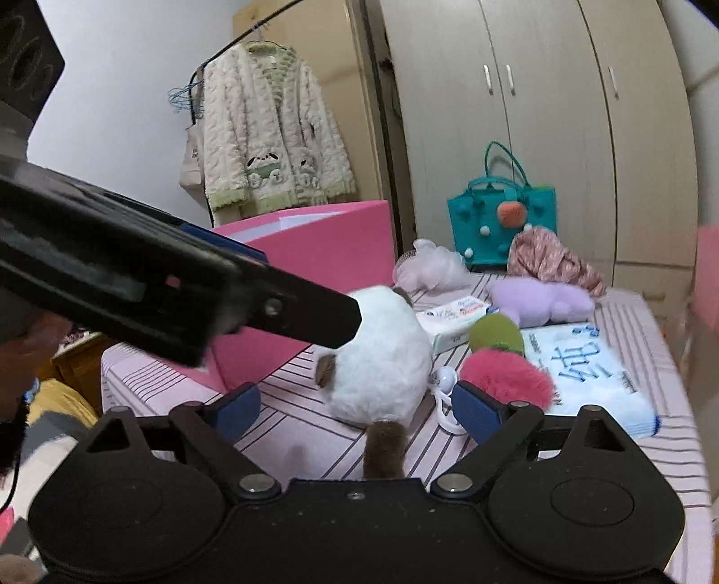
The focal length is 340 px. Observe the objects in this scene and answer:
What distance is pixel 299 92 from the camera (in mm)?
1007

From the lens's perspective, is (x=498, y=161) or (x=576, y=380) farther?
(x=498, y=161)

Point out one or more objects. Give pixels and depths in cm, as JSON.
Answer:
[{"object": "green plush", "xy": [497, 333], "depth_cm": 21.8}, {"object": "blue wipes pack", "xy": [584, 364], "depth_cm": 18.2}, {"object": "purple plush", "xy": [539, 301], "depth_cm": 25.8}, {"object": "pink fluffy ball", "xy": [508, 378], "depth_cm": 15.3}, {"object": "open pink box", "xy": [315, 243], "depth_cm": 29.3}, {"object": "pale fluffy toy", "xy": [429, 270], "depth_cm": 37.0}]

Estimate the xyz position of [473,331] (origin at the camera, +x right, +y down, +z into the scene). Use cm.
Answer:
(8.7, 1.5, 23.4)

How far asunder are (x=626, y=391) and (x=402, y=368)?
0.142 m

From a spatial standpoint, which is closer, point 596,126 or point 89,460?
point 89,460

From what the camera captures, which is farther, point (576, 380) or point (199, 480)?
point (576, 380)

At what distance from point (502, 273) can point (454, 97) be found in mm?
580

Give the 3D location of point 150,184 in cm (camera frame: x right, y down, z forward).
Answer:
(-89.3, -55.2, 119.7)

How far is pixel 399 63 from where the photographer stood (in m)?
0.883

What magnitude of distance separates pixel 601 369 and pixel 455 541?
191mm

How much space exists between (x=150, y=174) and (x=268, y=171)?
2.268ft

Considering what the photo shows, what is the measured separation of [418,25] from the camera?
0.793 m

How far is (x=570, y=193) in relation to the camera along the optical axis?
82.2cm

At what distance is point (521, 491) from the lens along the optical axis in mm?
53

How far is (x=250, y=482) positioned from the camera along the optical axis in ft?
0.197

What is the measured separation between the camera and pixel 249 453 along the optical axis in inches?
7.09

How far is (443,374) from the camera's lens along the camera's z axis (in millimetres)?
206
